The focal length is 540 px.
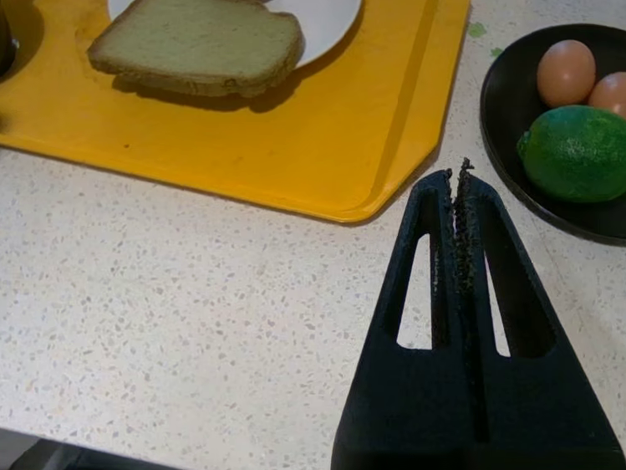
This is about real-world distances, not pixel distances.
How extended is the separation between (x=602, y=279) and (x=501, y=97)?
154 millimetres

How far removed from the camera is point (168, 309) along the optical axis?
0.357m

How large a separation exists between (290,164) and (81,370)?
0.601ft

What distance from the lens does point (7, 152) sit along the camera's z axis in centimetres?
41.8

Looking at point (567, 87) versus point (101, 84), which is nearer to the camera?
point (567, 87)

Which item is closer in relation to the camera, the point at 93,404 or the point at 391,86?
the point at 93,404

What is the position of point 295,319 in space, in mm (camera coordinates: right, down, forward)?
(-10, 53, 346)

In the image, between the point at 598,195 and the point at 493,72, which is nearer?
the point at 598,195

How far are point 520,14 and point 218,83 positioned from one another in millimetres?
271

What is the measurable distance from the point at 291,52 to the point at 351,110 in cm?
6.1

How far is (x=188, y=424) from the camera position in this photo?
32.6 centimetres

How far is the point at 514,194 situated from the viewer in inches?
14.79

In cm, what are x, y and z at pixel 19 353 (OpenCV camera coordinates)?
(-17.1, 7.0, 35.3)

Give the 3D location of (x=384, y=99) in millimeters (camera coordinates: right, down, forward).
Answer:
(56, -105, 415)

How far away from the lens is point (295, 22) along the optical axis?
416 mm

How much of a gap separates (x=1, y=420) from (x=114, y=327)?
0.074m

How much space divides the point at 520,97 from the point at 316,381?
0.257 meters

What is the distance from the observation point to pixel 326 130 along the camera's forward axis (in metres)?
0.406

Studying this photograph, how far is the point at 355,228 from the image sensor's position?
369 mm

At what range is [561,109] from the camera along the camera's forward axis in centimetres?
32.9

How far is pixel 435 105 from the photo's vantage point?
37.3 cm
